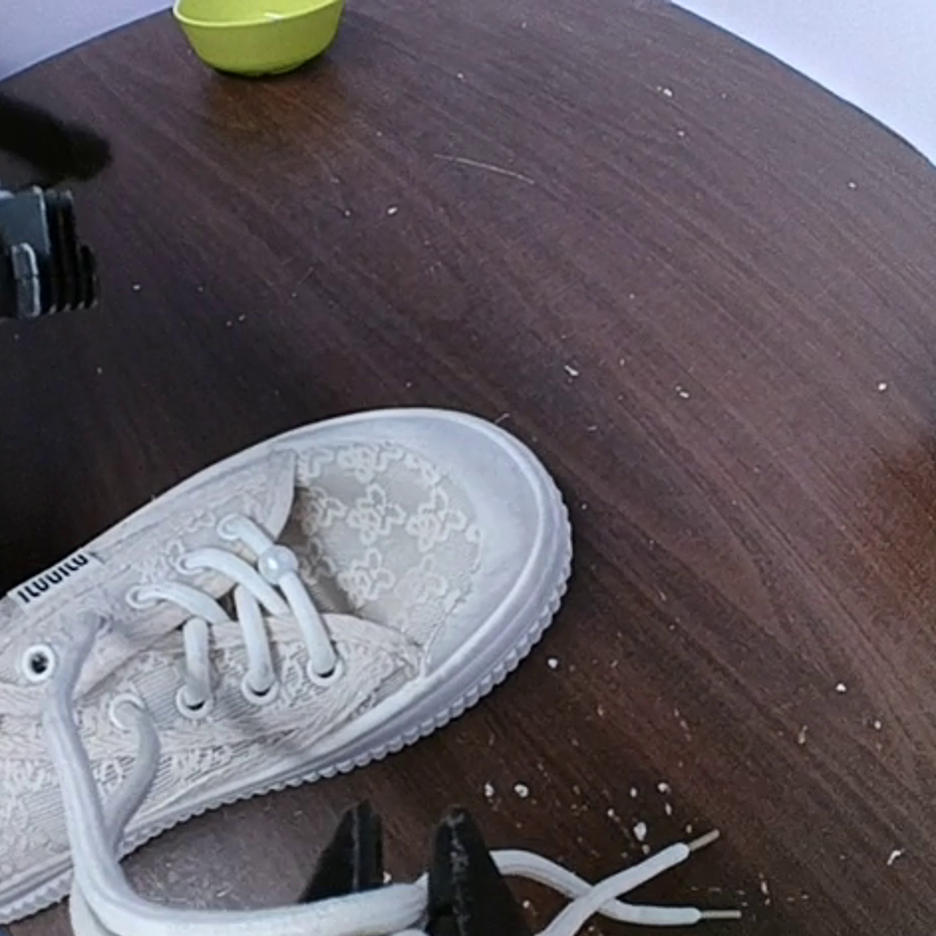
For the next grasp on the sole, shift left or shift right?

right

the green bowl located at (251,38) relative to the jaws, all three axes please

left by 3.5 in, up by 7.4 in and forward by 13.7 in

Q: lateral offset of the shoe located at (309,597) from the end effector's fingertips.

left by 0.9 in

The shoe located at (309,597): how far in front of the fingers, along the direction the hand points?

approx. 2.9 in

